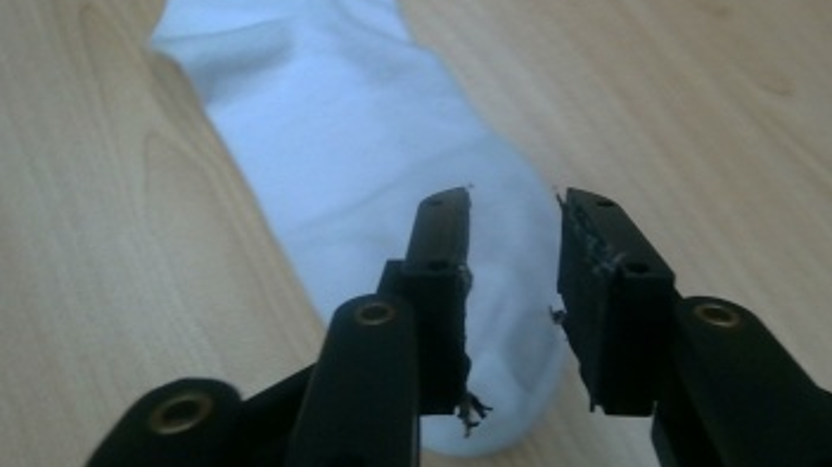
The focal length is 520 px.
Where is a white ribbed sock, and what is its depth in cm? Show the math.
Pixel: (354, 133)
Endpoints: (278, 235), (472, 112)
Apparent size = sqrt((472 - 278)**2 + (235 - 112)**2) = 230 px
True size ~ 7.9 cm
Depth = focal length * true size / apparent size = 520 * 7.9 / 230 = 17.9 cm
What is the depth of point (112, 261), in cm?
15.8
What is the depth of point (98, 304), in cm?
15.4
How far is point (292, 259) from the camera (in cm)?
16.4
